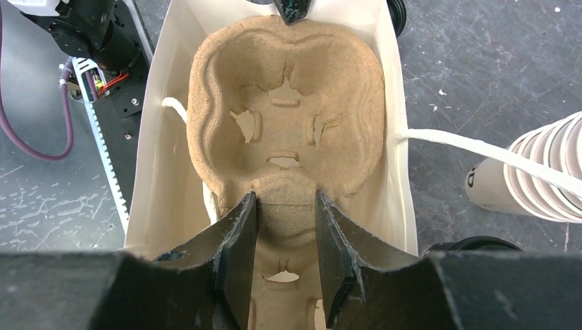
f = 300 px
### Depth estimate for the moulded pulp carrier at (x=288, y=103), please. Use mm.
198 millimetres.

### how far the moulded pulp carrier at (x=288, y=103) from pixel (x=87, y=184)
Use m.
0.386 metres.

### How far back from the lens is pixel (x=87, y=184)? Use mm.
434 millimetres.

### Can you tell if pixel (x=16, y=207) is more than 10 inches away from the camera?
Yes.

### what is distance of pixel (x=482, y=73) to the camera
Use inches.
16.1 inches.

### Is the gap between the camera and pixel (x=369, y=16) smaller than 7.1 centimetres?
No.

